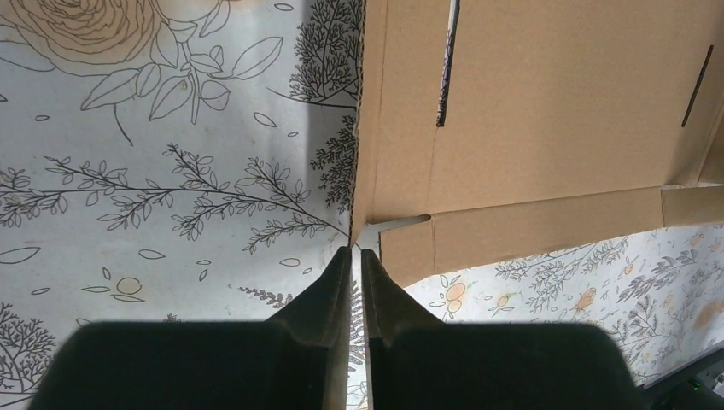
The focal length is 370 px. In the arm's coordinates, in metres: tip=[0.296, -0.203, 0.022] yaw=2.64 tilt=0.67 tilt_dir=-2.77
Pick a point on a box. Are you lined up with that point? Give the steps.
Box: at (569, 158)
Going straight down, the gripper lands at: (343, 240)
Offset right in the image ~ 0.134 m
Offset up in the image ~ 0.024 m
Image right, in the arm's axes = (cos(yaw), sin(yaw)) = (cos(2.64), sin(2.64)) = (-0.877, 0.481)
Image up, in the arm's axes = (-sin(yaw), cos(yaw)) = (-0.481, -0.877)
Move = offset right * image right + offset up * image up = 0.134 * (-0.877, 0.481) + 0.024 * (-0.481, -0.877) = (-0.129, 0.043) m
New position = tip + move = (0.296, -0.203) + (-0.129, 0.043) = (0.167, -0.160) m
Distance to move = sqrt((-0.129)**2 + 0.043**2) = 0.136 m
Lined up (within 0.02 m)? 0.136 >= 0.02, so no
